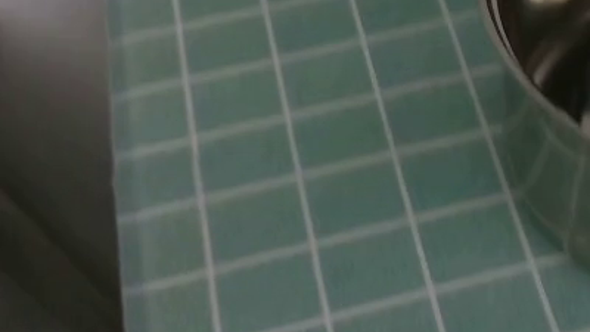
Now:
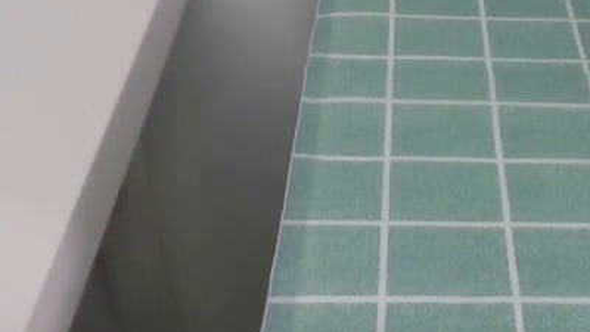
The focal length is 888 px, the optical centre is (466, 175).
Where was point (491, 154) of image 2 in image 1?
[304, 239]
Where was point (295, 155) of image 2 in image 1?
[125, 290]
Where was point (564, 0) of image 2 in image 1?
[350, 12]
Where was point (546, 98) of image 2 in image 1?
[346, 152]
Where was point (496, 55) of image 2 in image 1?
[293, 107]
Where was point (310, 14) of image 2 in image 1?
[118, 29]
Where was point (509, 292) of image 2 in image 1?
out of view
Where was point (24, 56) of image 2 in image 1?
out of view
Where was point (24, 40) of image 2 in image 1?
out of view
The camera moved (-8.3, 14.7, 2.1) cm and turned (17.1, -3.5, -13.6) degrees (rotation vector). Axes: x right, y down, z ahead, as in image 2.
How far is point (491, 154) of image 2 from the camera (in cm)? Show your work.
In image 1: (304, 239)
Lens distortion: small
Without the rotation = (304, 239) rotated by (-17.1, 3.5, 13.6) degrees = (307, 478)
Shift in y = 478 - 154 = 324 px
Pixels from centre = 478 - 175 = 303 px
Depth = (focal length * move down - pixels from centre * move ahead) / shift = (888 * 14.7 - 303 * 2.1) / 324 = (13053.6 - 636.3) / 324 = 12417.3 / 324 = 38.3 cm
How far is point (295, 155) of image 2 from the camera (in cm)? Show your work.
In image 1: (125, 290)
Lens distortion: small
Without the rotation = (125, 290) rotated by (-17.1, 3.5, 13.6) degrees = (113, 485)
Shift in y = 485 - 155 = 330 px
Pixels from centre = 485 - 175 = 310 px
Depth = (focal length * move down - pixels from centre * move ahead) / shift = (888 * 14.7 - 310 * 2.1) / 330 = (13053.6 - 651) / 330 = 12402.6 / 330 = 37.6 cm
